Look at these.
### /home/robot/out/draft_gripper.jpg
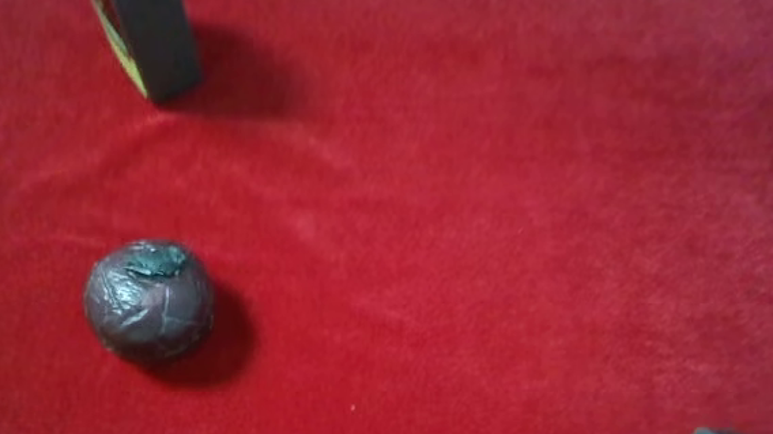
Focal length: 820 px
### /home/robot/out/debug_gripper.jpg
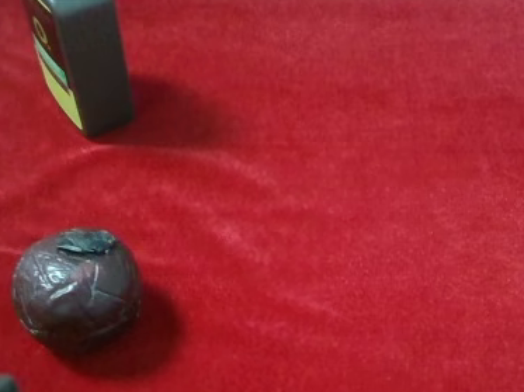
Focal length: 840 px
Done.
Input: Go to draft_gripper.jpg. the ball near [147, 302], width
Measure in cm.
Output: 5.7
